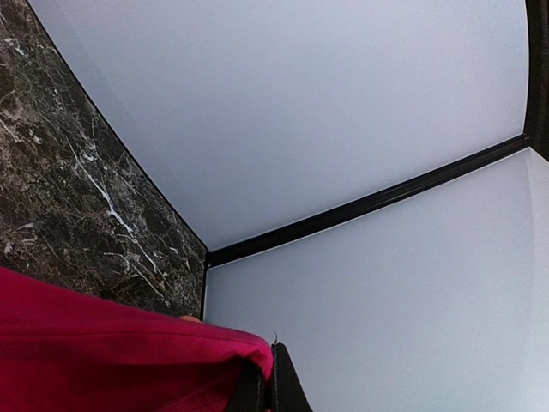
How much distance separates the camera from the point at [365, 40], in centimetres? 45.7 cm.
Say whether the point at [95, 33] is located less than 60 cm from the camera that shot this. True or false? True.
Find out if the point at [456, 91] is farther than 40 cm from the camera
True or false? True.
Tell me how far into the scene the point at [238, 250] sits, measured from the camera. [centimetres] 76.1 cm.
Tell me how far it is between the point at [57, 18] and the point at [365, 40]. [centimetres] 57.6 cm.
